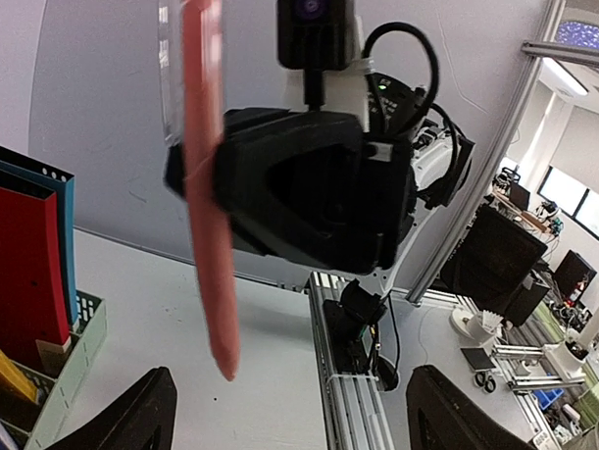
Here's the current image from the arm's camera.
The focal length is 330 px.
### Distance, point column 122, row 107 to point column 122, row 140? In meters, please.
0.071 meters

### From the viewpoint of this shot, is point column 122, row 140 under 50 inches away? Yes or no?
Yes

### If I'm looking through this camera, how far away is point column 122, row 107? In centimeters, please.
58.2 centimeters

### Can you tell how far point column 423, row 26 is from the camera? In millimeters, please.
553 millimeters

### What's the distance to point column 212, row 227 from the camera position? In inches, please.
3.3 inches

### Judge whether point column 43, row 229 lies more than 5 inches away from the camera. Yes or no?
Yes

